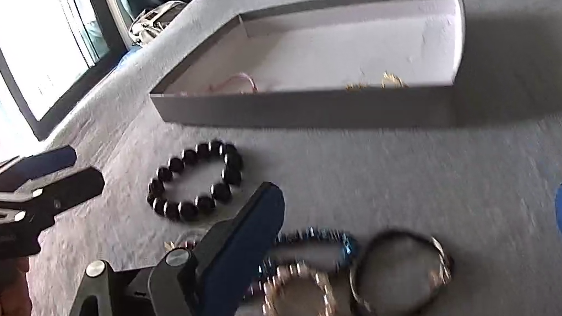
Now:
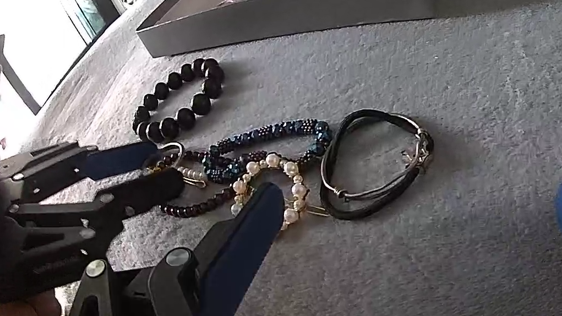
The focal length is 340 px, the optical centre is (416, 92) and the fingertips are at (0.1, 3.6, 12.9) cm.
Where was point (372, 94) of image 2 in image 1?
[396, 208]
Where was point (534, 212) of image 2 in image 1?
out of view
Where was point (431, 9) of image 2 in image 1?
[452, 119]
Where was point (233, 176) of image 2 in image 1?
[263, 278]
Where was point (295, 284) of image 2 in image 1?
out of view
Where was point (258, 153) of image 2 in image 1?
[287, 259]
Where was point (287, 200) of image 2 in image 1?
[318, 308]
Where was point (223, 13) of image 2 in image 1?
[242, 99]
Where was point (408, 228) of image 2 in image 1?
out of view
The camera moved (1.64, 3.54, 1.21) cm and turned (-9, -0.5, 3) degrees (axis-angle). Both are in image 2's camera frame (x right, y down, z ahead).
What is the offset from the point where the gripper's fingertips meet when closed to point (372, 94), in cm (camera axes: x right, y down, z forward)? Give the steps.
In image 1: (396, 208)
Lens distortion: too large to triangulate
Depth by eye ≈ 17.9 cm
Right of the camera = (x - centre x) * depth / focal length = (372 - 416) * 17.9 / 340 = -2.3 cm
Down from the camera = (y - centre y) * depth / focal length = (94 - 92) * 17.9 / 340 = 0.1 cm
From the fingertips = (right, down, depth) - fingertips = (-2.3, 0.1, 17.9) - (0.1, 3.6, 12.9) = (-2.4, -3.5, 5.0) cm
Would the fingertips close on that exact spot? no
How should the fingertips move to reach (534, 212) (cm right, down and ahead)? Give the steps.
In image 1: out of view, so can't triangulate
Depth by eye ≈ 11.7 cm
Right of the camera ≈ 4.5 cm
Down from the camera ≈ 4.5 cm
From the fingertips = (right, down, depth) - fingertips = (4.5, 4.5, 11.7) - (0.1, 3.6, 12.9) = (4.4, 0.9, -1.2) cm
Would the fingertips close on that exact spot? maybe
